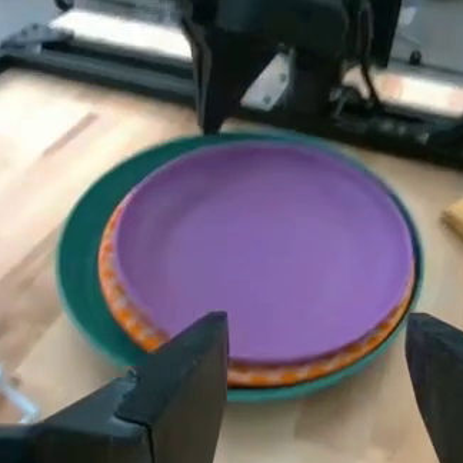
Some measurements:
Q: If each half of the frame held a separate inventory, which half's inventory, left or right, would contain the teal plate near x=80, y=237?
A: left
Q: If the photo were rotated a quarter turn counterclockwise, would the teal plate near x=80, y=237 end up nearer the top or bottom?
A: bottom
